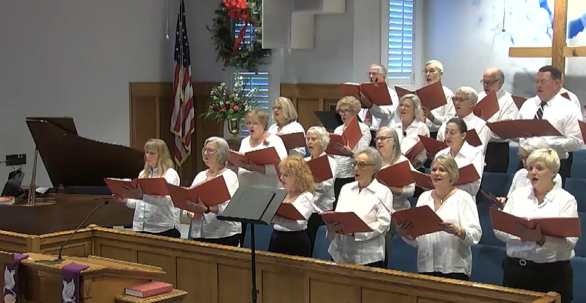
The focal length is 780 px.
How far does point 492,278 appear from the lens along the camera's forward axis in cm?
497

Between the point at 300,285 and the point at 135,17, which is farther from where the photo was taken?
the point at 135,17

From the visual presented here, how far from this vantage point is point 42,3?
8562mm

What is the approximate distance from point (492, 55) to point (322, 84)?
1934 mm

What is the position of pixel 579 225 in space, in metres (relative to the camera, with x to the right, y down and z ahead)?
(1.42, 0.37, 3.85)

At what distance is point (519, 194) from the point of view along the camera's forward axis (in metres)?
4.29

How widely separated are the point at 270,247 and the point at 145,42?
560 cm

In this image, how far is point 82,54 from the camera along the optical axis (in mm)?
9047

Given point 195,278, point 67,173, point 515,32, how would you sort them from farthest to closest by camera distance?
point 515,32 > point 67,173 > point 195,278

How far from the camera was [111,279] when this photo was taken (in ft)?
12.1

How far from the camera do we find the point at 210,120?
1041 cm

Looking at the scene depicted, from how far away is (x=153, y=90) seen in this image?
394 inches

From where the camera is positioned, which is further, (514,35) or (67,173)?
(514,35)

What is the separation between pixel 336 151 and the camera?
5.78 m

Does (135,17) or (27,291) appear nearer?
(27,291)

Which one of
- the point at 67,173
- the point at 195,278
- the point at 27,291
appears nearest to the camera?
the point at 27,291

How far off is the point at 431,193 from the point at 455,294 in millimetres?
708

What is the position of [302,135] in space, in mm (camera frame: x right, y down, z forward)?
(71, -121, 6004)

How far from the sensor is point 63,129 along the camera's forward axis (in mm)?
6469

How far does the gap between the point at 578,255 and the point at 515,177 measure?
68 centimetres

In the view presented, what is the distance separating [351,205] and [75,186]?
329 cm

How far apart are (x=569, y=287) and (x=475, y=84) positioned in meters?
4.91

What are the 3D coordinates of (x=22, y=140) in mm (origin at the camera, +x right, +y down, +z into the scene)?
(-2911, -117, 8359)
